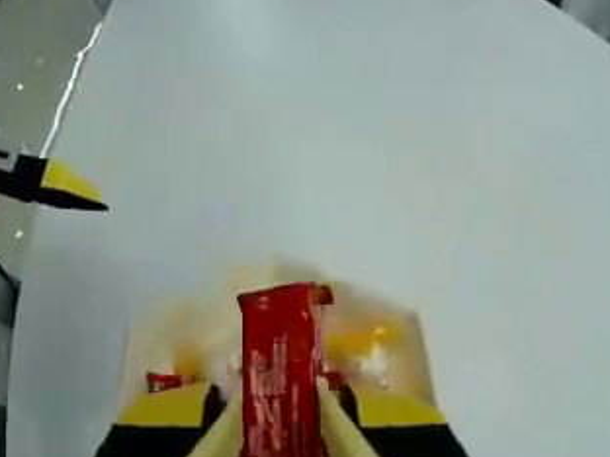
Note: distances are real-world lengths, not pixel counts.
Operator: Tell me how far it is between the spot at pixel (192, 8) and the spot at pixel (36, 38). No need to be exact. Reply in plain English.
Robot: Straight line: 299 centimeters.
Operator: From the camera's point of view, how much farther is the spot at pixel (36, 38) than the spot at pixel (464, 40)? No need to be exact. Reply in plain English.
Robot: It's 197 centimeters deeper.
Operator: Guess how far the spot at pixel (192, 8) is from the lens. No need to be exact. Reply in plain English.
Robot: Close to 71 centimeters.
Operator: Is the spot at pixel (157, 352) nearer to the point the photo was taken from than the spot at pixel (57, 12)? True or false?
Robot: True
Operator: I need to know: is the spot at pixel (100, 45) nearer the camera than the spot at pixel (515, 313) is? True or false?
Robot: False
